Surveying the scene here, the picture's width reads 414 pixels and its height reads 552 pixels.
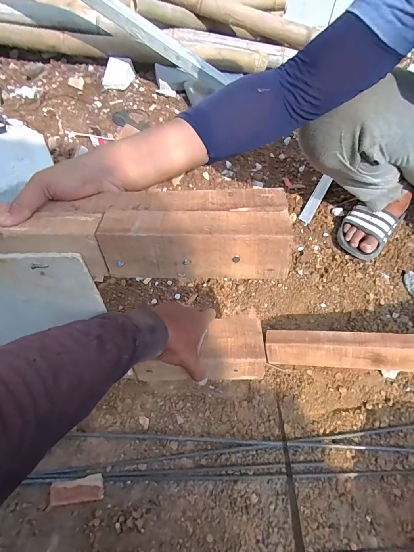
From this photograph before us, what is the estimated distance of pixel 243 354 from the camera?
451 millimetres

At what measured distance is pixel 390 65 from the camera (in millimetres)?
416

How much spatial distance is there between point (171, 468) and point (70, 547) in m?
0.179

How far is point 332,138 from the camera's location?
1.542ft

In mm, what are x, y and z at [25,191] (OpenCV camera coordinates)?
(-181, -84, 307)

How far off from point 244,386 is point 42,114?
3.210ft

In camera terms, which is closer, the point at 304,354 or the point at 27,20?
the point at 304,354

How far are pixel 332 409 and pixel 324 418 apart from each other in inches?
0.97

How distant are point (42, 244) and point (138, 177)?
0.413 ft

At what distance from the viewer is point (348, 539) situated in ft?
1.602

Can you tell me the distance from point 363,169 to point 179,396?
527 millimetres

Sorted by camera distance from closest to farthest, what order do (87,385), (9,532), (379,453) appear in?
1. (87,385)
2. (9,532)
3. (379,453)

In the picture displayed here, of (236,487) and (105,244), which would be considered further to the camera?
(236,487)

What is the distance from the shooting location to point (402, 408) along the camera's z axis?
1.936 feet

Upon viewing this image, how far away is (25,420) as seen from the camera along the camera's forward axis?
23.0 cm

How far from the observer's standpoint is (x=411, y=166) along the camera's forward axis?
569mm

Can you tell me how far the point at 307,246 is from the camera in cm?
77.0

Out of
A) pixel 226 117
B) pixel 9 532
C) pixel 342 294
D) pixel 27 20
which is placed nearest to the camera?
pixel 226 117

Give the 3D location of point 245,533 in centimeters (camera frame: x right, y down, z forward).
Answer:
(6.1, 40.9, 48.7)

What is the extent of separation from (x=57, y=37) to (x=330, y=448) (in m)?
1.313

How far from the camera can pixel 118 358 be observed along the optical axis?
0.309 meters

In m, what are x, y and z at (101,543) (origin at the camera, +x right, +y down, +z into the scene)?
(-0.163, 0.411, 0.473)

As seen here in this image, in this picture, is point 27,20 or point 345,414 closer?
point 345,414
